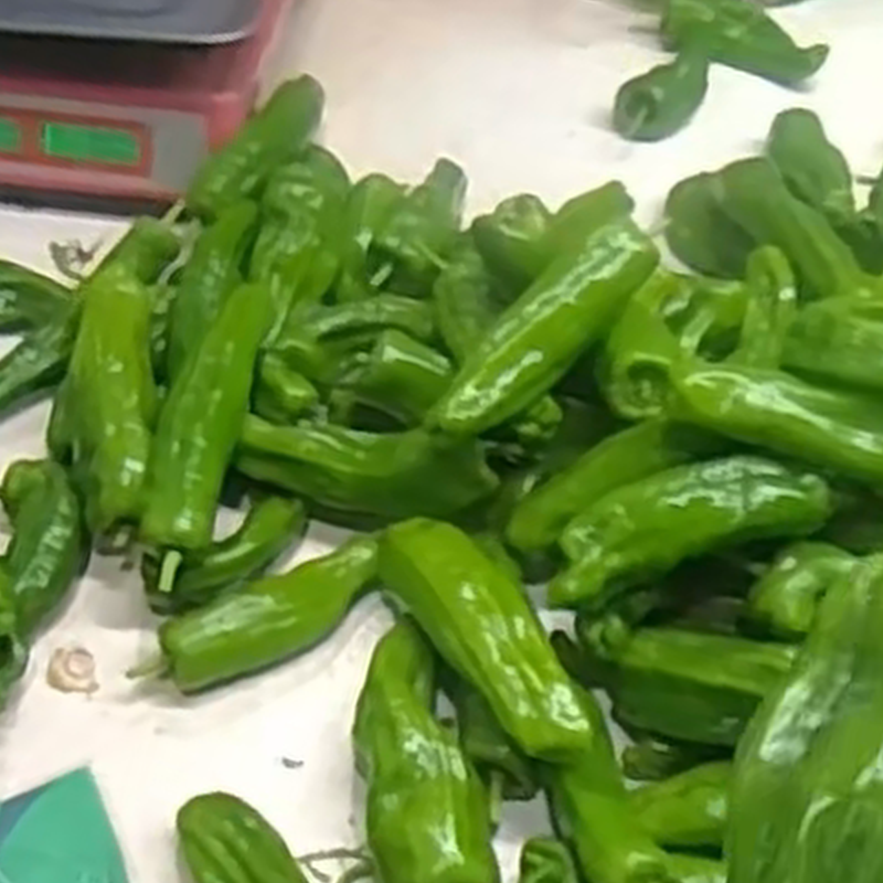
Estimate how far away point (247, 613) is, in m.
0.592
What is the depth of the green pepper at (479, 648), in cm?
55.6
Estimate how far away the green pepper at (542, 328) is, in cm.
60.1
